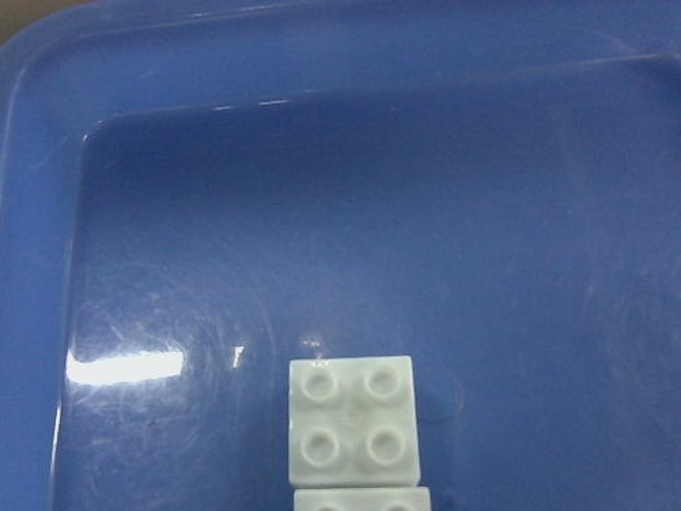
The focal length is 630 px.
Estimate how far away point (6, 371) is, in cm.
17.5
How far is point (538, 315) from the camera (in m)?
0.185
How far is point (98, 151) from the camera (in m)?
0.225
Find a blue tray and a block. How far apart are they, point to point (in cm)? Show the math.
Blue tray: pixel (211, 193), depth ≈ 21.3 cm
Block: pixel (354, 435), depth ≈ 15.5 cm
Difference in the image plane ≈ 8.5 cm
Depth difference = 21.3 − 15.5 = 5.8 cm
Straight-line distance = √(difference in the image plane² + depth difference²) = √(8.5² + 5.8²) = 10.3 cm
